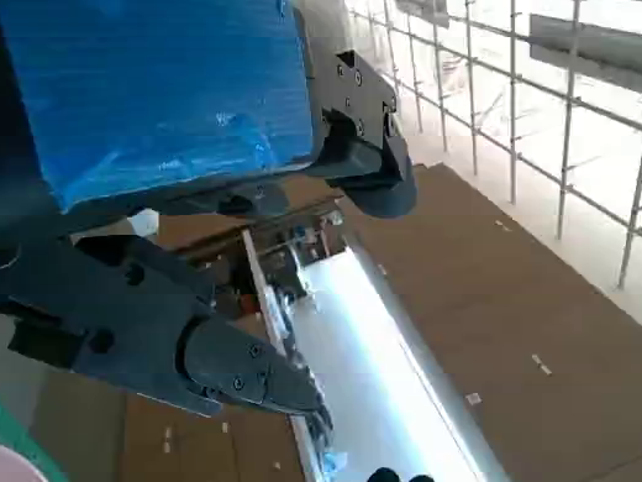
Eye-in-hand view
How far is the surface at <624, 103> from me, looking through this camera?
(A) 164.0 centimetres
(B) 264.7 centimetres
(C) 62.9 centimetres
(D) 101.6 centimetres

B

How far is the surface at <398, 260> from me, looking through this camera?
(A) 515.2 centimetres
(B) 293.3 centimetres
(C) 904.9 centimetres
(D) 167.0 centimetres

B

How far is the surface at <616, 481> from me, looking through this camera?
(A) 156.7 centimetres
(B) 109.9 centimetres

A

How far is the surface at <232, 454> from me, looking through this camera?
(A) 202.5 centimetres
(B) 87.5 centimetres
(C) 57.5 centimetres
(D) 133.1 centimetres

A

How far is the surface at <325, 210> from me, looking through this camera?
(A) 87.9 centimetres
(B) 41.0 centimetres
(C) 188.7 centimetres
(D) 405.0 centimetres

D

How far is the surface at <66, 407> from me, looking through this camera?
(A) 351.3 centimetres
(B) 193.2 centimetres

B

